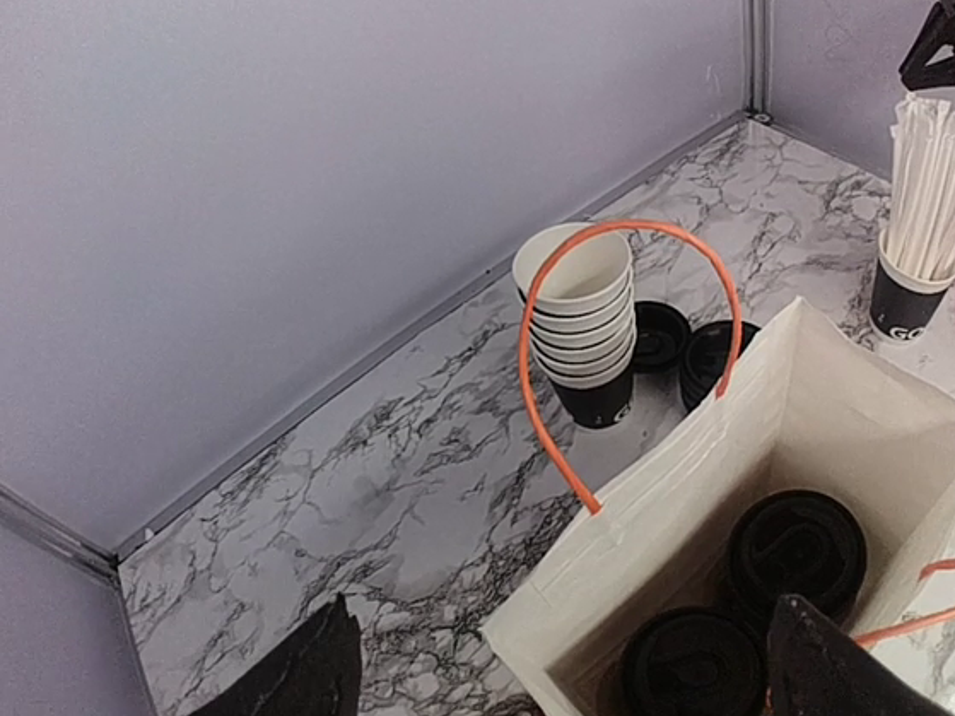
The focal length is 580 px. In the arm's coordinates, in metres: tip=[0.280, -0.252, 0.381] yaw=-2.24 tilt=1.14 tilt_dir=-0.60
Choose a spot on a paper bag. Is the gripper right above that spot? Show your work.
Paper bag: pixel (817, 414)
Going straight down, the gripper lands at: (633, 707)
Offset right in the image: about 0.117 m
Offset up in the image: about 0.139 m
Image right, in the arm's axes = (cos(yaw), sin(yaw)) = (cos(-2.24), sin(-2.24)) = (-0.620, -0.784)
Image up, in the arm's axes = (-sin(yaw), cos(yaw)) = (0.784, -0.620)
Move = offset right * image right + offset up * image up = 0.117 * (-0.620, -0.784) + 0.139 * (0.784, -0.620) = (0.036, -0.178) m
New position = tip + move = (0.280, -0.252) + (0.036, -0.178) = (0.316, -0.430) m
Length of the move = sqrt(0.036^2 + (-0.178)^2) = 0.182 m
Lined up (within 0.02 m)? 0.182 >= 0.02, so no
